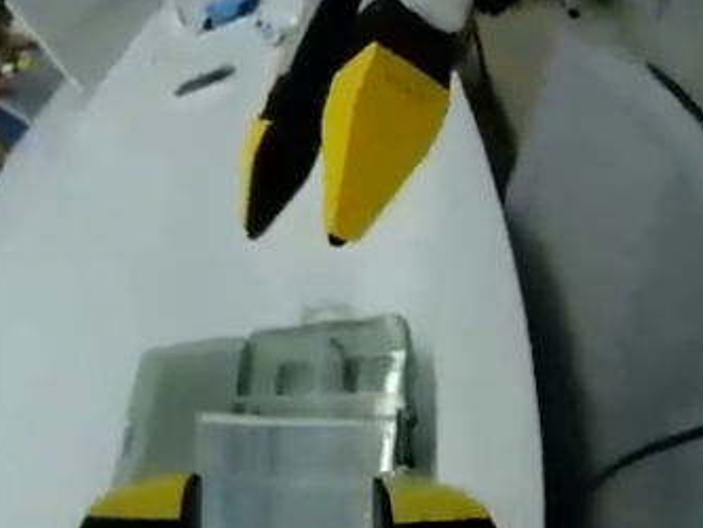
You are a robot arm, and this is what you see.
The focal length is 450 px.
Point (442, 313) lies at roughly 33.2 centimeters from the camera.
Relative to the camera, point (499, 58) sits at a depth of 182.1 centimeters.
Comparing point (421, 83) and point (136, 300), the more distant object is point (136, 300).
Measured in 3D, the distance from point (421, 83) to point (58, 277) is 60.8 centimeters.
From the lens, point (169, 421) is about 32.5 centimeters away.
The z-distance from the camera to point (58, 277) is 53.0 centimeters.
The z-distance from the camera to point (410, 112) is 9.7 centimeters.
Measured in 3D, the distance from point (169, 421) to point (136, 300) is 17.3 centimeters.
